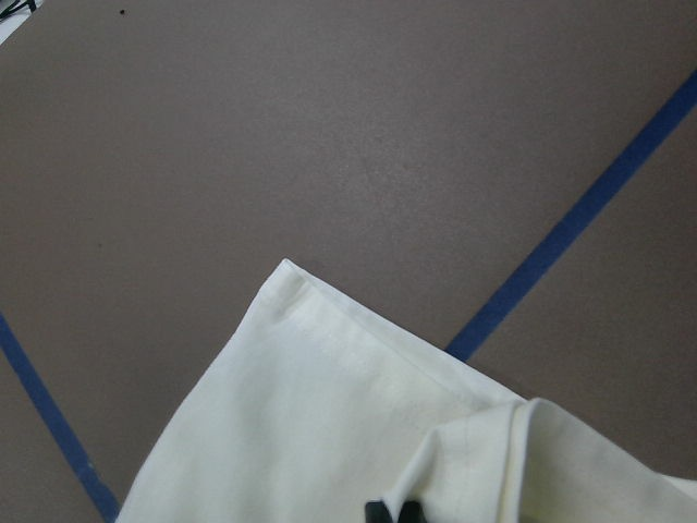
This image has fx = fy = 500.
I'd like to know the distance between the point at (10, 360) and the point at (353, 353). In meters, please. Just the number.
0.199
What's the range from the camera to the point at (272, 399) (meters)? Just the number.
0.224
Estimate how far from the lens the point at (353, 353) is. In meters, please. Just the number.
0.221
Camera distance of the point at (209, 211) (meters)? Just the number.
0.274
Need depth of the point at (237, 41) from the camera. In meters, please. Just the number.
0.311
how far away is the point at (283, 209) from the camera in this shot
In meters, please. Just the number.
0.261
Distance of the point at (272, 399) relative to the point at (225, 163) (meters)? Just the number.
0.134
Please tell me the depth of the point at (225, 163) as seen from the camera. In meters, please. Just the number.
0.282
